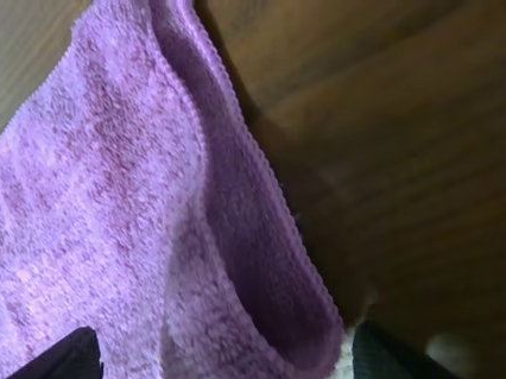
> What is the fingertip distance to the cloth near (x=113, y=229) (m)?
0.068m
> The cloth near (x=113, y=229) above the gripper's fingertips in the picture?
yes
